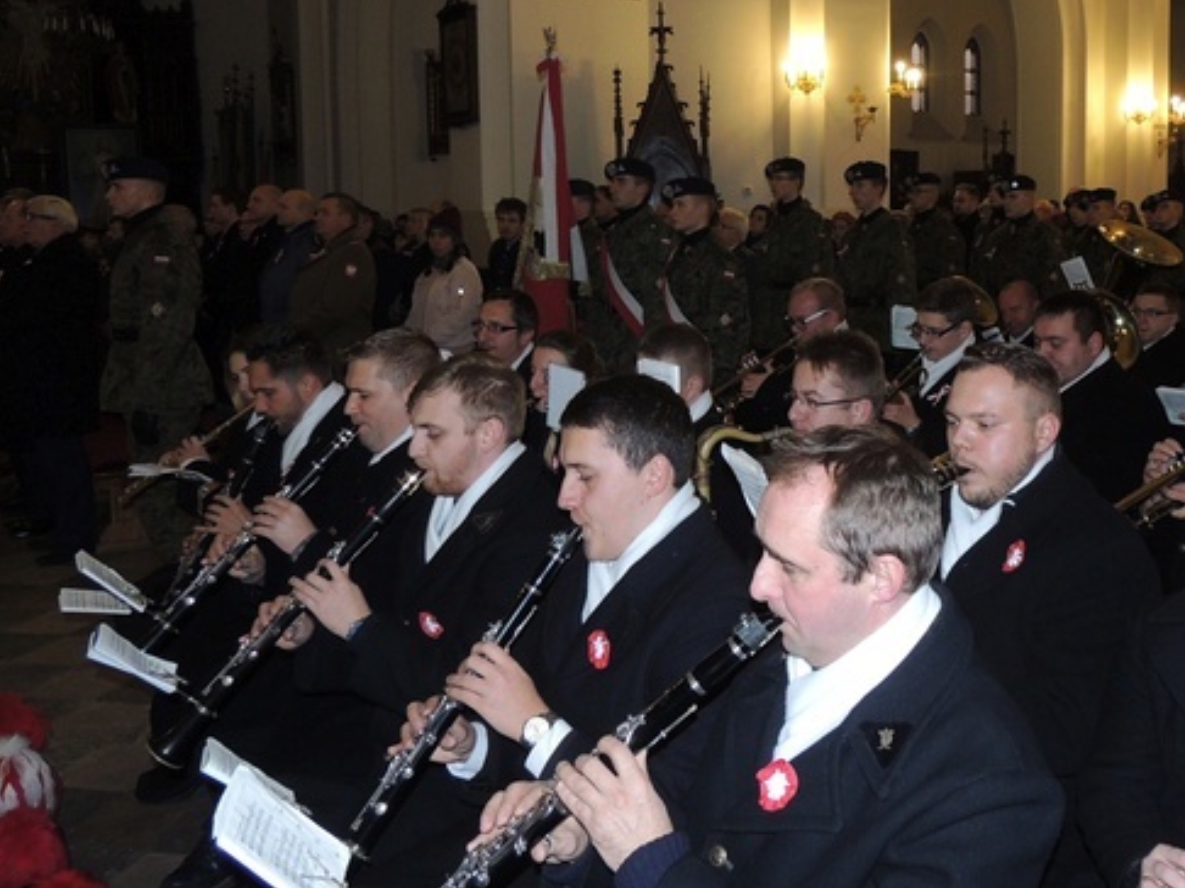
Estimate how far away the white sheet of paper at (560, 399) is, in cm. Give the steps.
Edges: (560, 365), (557, 430)
Physical size ~ 22.3 cm
Apparent size = sqrt((560 - 557)**2 + (430 - 365)**2) = 65 px
Focal length ~ 1460 px
Depth = focal length * physical size / apparent size = 1460 * 22.3 / 65 = 500.9 cm
